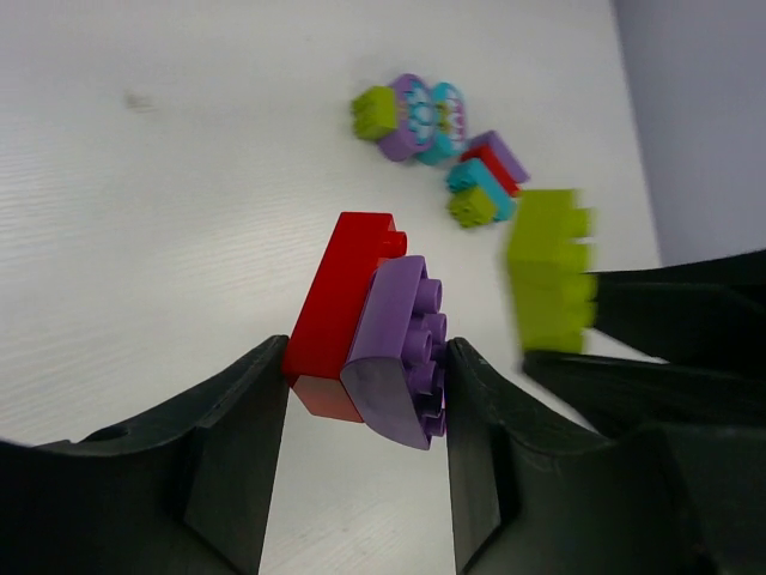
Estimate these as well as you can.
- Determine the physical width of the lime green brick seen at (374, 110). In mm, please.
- Something like 34 mm.
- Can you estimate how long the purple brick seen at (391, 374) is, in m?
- I'd say 0.056 m.
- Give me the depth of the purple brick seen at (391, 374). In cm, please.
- It's about 11.7 cm away.
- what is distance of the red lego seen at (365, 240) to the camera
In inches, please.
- That's 6.0 in.
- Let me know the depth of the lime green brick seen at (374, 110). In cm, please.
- The lime green brick seen at (374, 110) sits about 35.4 cm away.
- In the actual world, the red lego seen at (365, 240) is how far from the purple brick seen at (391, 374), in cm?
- I'd say 5.2 cm.
